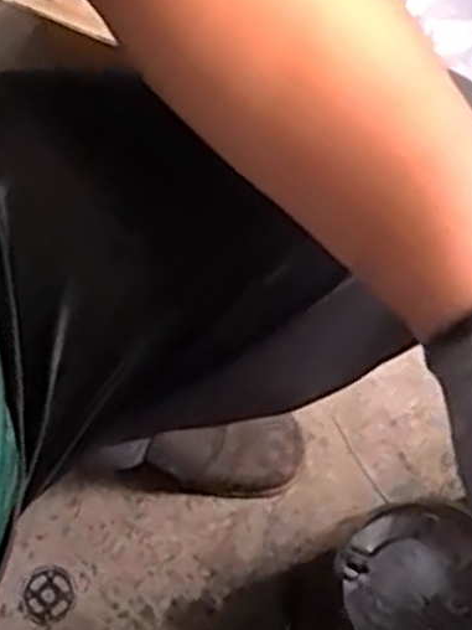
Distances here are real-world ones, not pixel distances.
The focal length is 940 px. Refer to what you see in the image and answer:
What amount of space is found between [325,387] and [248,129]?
178 mm

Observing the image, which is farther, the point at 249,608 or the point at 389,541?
the point at 249,608

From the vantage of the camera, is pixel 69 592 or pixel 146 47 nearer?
pixel 146 47

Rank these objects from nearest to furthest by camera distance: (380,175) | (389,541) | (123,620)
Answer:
(380,175) < (389,541) < (123,620)

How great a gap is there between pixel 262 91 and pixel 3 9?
757 mm

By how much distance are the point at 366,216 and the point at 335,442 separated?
556 millimetres

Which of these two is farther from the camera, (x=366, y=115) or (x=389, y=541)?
(x=389, y=541)

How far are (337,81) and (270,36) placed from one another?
35 mm

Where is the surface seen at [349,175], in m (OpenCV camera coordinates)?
(0.040, -0.048, 0.337)

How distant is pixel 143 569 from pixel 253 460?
5.50 inches

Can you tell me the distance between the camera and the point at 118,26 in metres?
0.411

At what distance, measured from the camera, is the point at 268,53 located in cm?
35.5

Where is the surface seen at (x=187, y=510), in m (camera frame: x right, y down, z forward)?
(-0.044, 0.177, 0.838)

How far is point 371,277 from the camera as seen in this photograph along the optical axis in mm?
342

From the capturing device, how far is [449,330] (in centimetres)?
30.0

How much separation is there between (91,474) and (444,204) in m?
0.599

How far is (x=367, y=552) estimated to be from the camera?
69.6 centimetres

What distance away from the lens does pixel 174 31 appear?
1.265 feet

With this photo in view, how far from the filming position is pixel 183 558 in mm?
824

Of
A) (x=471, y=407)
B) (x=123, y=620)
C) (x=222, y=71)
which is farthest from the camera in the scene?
(x=123, y=620)

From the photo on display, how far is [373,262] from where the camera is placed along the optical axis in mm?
338

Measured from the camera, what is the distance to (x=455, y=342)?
0.968 feet

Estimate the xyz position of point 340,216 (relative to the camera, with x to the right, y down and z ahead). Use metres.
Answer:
(0.037, -0.035, 0.346)
